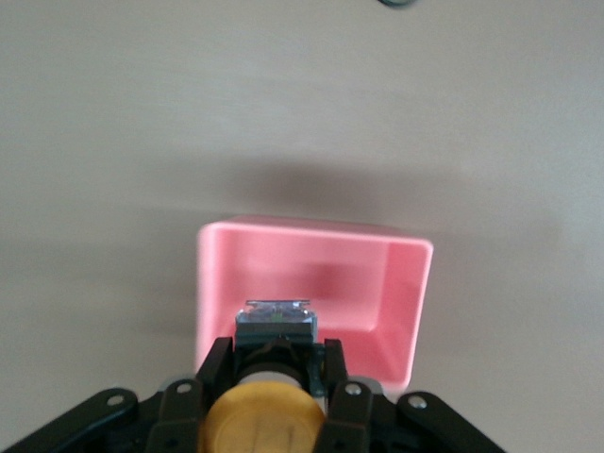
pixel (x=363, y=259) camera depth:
30.5 centimetres
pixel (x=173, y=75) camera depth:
27.1 centimetres
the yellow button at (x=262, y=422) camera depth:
10.9 centimetres
